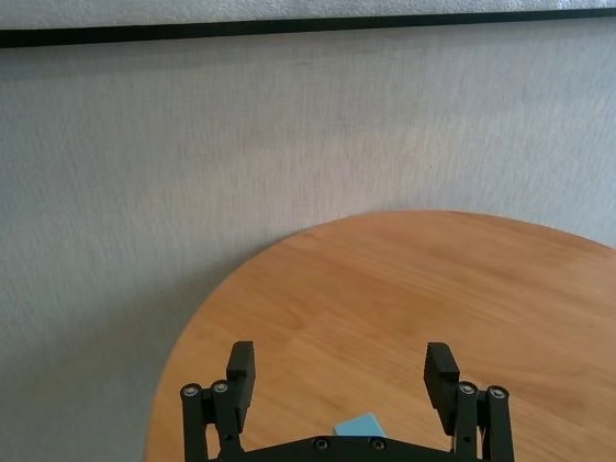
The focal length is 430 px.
The blue block at column 359, row 426 sits 29.2 centimeters from the camera.
The distance separating the spot at pixel column 29, row 66 and the blue block at column 359, row 426 is roughly 37.2 centimeters.
Comparing how far the spot at pixel column 300, row 267 and the spot at pixel column 126, row 86 are from the camera, the nearer is the spot at pixel column 126, row 86.
A string stretched from the spot at pixel column 226, row 51 to the spot at pixel column 126, row 86 would measure 9.7 centimeters.
Measured point to point, the spot at pixel column 569, row 369 and the spot at pixel column 300, row 267 are 28.3 centimeters apart.
The distance of the spot at pixel column 33, row 224 from the spot at pixel column 560, row 273 is about 56.1 centimeters.
Comparing the spot at pixel column 560, row 273 with the spot at pixel column 29, row 66, the object at greater depth is the spot at pixel column 560, row 273.
From the viewpoint of this photo, the spot at pixel column 226, row 51 is 41.2 centimeters away.
